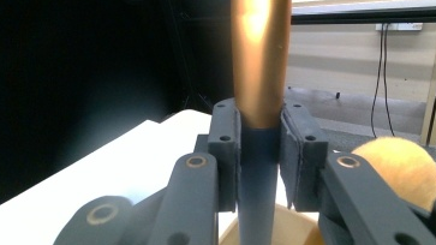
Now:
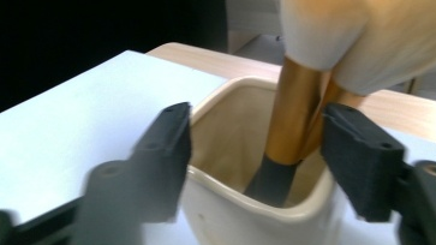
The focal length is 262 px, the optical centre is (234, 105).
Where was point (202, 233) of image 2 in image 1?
out of view
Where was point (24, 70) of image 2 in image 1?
[50, 126]
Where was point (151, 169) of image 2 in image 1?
on the gripper
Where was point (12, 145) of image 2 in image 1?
[38, 226]
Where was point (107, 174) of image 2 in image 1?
on the gripper
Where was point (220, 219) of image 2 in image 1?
out of view
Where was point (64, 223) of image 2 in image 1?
on the gripper
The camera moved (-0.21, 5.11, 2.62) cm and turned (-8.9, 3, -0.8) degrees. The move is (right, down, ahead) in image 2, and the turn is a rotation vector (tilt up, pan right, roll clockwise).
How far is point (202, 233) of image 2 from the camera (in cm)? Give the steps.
In image 1: out of view, so can't triangulate
Estimated depth ≈ 14.3 cm
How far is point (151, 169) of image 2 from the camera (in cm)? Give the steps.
In image 1: it moves with the camera, so can't triangulate
Estimated depth ≈ 7.0 cm
